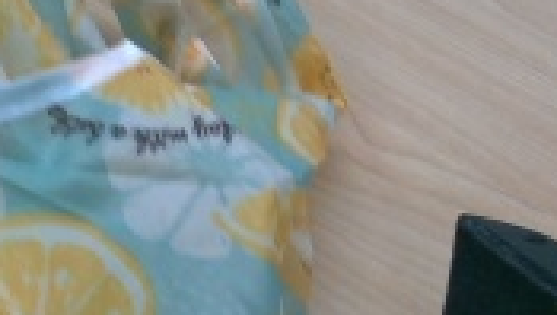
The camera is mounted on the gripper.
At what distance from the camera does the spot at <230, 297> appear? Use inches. Roughly 6.6 in.
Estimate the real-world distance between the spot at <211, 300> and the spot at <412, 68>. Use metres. Approximately 0.153 m.
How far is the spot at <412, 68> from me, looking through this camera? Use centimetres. Looks like 28.6 cm.
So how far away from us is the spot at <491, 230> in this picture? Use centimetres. Roughly 9.7 cm.
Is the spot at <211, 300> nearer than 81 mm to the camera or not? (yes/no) No.
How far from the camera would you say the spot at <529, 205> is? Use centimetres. The camera is 24.1 cm from the spot at <529, 205>.
